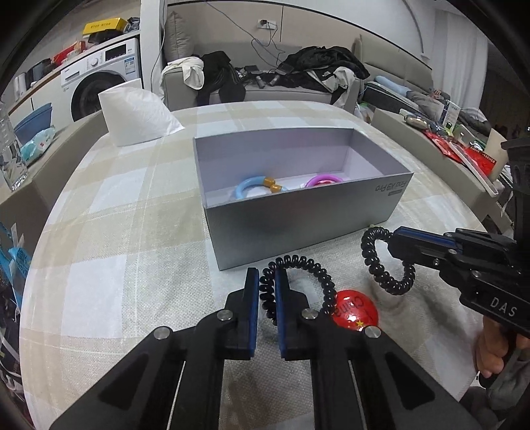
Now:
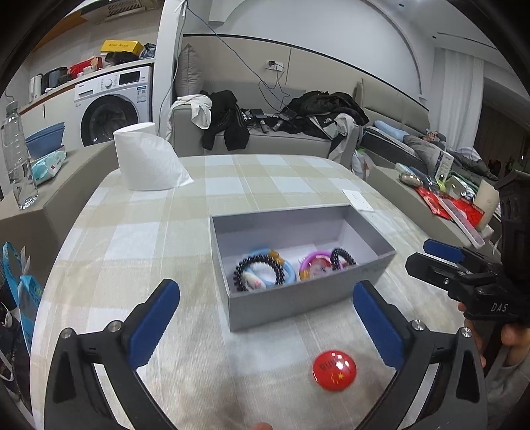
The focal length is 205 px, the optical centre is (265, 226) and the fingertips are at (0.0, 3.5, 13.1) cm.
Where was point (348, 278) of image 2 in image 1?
[360, 194]
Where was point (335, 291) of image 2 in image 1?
[345, 215]
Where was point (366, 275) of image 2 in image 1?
[380, 197]
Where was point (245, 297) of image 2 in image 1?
[227, 206]
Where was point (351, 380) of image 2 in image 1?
[376, 322]
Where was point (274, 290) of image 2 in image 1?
[267, 198]
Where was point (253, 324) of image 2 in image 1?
[246, 260]
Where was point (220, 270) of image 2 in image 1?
[202, 193]
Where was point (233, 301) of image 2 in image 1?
[211, 214]
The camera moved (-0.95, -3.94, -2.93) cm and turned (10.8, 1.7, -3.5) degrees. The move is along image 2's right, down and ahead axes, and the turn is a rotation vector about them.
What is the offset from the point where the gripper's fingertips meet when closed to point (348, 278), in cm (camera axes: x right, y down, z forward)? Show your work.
In image 1: (360, 194)
Lens distortion: too large to triangulate
Estimated depth ≈ 17.3 cm
Right of the camera ≈ 7.7 cm
Down from the camera ≈ 4.8 cm
Offset = (right, down, depth) - fingertips = (7.7, 4.8, 17.3) - (0.0, 3.5, 13.1) = (7.7, 1.3, 4.2) cm
Between the fingers? no
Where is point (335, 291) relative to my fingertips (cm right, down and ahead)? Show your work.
In image 1: (345, 215)
Lens distortion: too large to triangulate
Estimated depth ≈ 18.3 cm
Right of the camera ≈ 6.8 cm
Down from the camera ≈ 6.4 cm
Offset = (right, down, depth) - fingertips = (6.8, 6.4, 18.3) - (0.0, 3.5, 13.1) = (6.8, 2.9, 5.2) cm
Between the fingers? no
